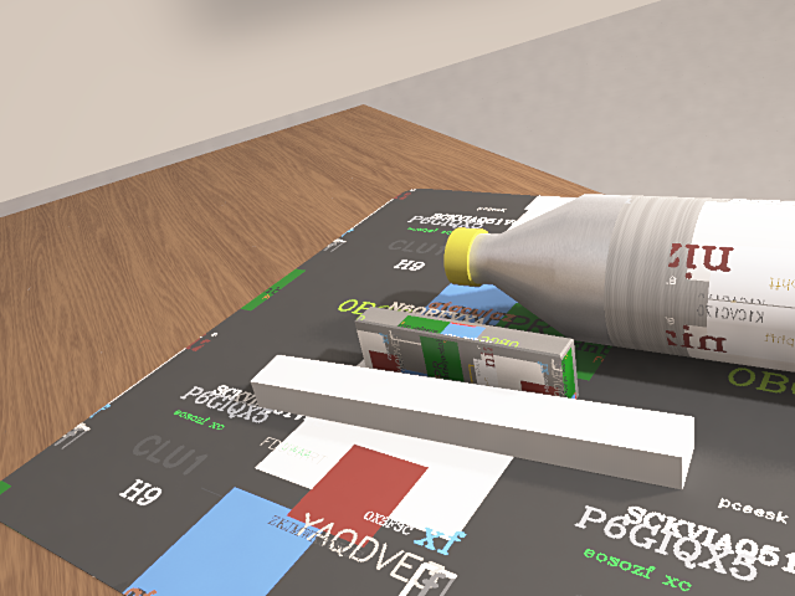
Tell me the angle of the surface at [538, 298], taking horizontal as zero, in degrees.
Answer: 87
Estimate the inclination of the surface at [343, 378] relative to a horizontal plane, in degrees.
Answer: 0
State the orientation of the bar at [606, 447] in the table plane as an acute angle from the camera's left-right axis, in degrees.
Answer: 28
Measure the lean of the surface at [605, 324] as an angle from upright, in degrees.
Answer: 14
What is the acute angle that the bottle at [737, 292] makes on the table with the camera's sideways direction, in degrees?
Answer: 31
